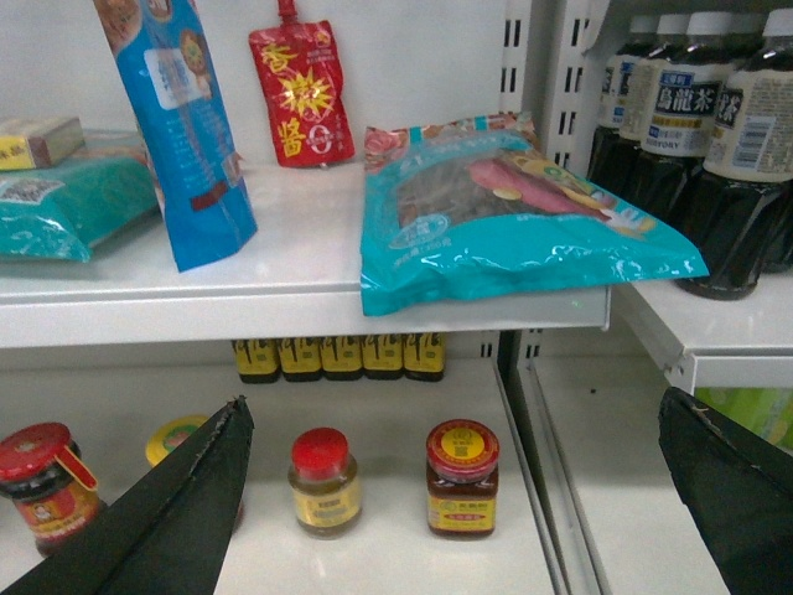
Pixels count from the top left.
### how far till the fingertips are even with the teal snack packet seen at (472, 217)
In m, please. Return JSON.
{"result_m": 0.234}

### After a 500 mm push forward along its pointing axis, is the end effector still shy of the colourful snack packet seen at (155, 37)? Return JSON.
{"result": false}

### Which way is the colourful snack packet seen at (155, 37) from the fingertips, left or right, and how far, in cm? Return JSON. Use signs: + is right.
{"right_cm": -15.7}

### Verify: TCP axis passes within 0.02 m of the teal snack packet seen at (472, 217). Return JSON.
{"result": false}

